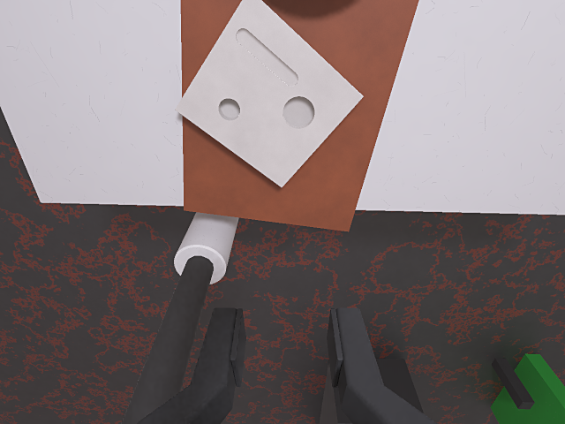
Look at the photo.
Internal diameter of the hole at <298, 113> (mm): 41
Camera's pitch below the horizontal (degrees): 59
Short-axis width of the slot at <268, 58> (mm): 17
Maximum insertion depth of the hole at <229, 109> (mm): 15
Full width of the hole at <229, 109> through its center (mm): 28
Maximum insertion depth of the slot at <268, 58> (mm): 4
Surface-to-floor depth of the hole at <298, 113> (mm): 12
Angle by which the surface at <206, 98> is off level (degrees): 0
